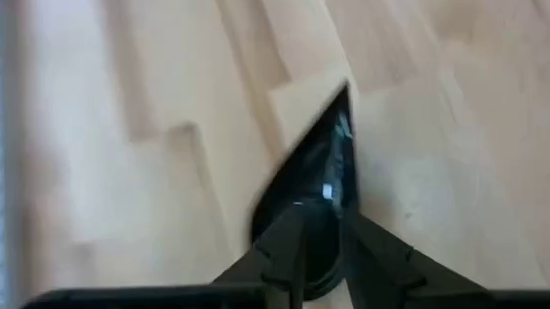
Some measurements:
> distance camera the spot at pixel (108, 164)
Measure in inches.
7.5 inches
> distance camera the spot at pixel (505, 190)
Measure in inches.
5.2 inches
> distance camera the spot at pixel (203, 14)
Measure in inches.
7.5 inches
